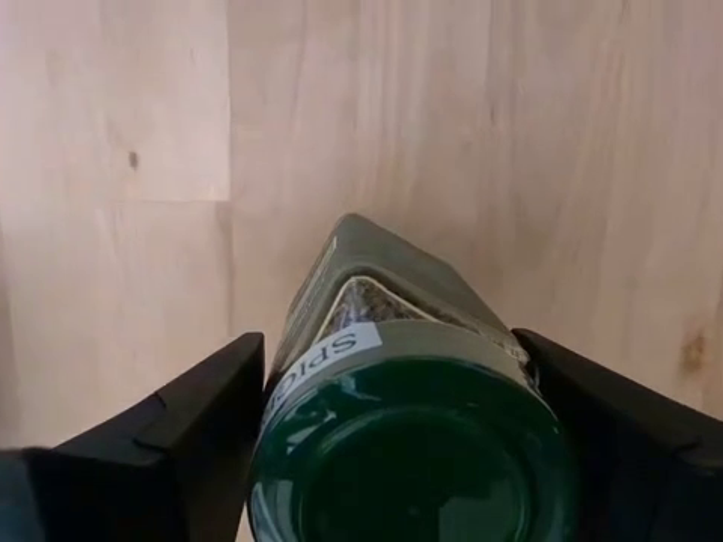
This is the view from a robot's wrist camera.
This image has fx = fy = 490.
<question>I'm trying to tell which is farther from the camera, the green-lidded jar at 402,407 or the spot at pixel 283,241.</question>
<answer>spot at pixel 283,241</answer>
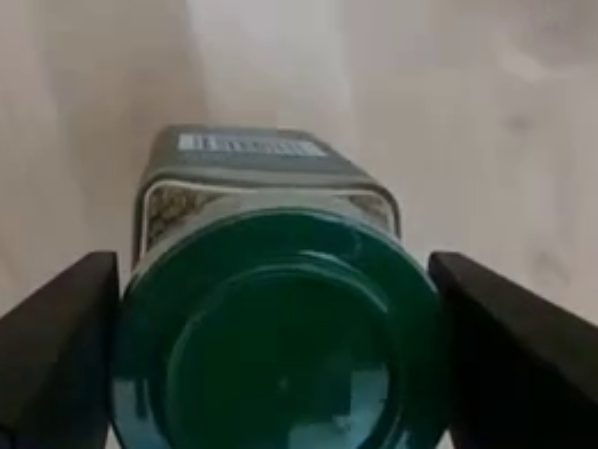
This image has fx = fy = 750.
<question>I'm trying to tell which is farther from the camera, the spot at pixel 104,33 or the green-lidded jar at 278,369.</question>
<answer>spot at pixel 104,33</answer>
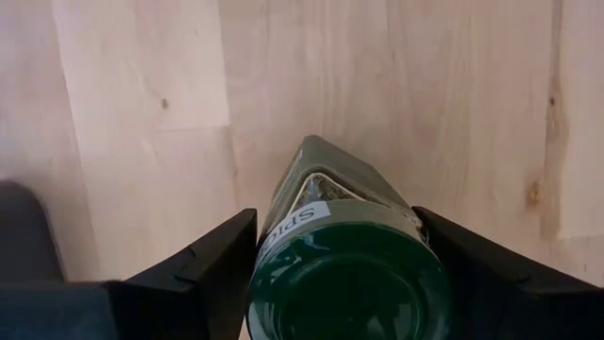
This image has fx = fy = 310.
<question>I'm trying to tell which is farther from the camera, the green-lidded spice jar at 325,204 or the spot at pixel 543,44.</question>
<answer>spot at pixel 543,44</answer>
